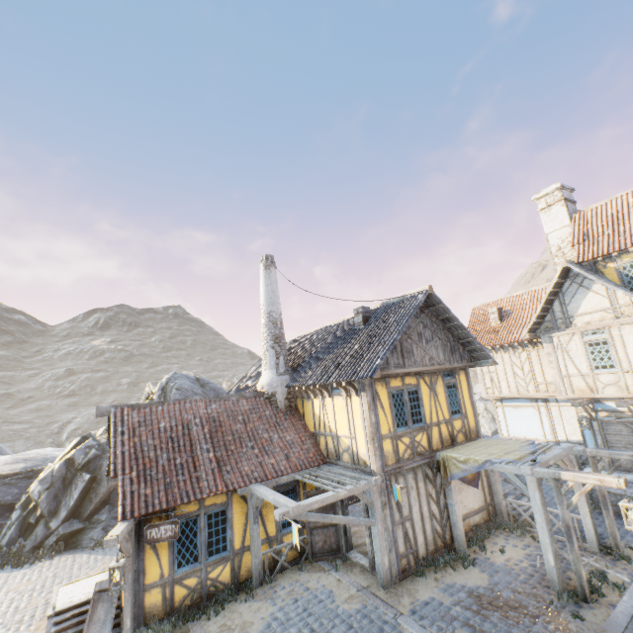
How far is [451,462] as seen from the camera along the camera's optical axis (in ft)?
34.4

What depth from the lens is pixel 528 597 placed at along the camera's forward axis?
802 cm

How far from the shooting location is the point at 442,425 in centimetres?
1173

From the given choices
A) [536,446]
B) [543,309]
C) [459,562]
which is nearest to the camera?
[459,562]

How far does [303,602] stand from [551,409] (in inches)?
600

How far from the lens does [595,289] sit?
45.3 feet

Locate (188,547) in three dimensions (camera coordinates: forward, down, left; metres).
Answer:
(9.18, 6.70, 3.71)

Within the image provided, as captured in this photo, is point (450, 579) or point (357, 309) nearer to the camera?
point (450, 579)

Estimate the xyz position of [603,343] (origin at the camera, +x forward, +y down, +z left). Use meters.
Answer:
(13.38, 1.15, -12.14)

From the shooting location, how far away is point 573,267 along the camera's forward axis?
13.8m

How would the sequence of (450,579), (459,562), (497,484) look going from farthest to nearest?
(497,484)
(459,562)
(450,579)

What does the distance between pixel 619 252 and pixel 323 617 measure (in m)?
17.1

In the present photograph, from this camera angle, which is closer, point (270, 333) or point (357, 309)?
point (357, 309)

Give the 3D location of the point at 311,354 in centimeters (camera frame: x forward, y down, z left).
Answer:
(1477, 178, 25)

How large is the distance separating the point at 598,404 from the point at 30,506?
26.4m

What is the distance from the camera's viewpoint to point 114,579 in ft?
23.4

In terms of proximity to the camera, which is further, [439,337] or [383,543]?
[439,337]

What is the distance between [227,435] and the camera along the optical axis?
11484mm

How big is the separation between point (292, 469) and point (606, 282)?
14.6 metres

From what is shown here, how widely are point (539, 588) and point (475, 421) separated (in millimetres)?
5387

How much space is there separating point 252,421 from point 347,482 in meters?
4.59

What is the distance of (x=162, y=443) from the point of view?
33.8ft

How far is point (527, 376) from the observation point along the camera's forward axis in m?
17.1
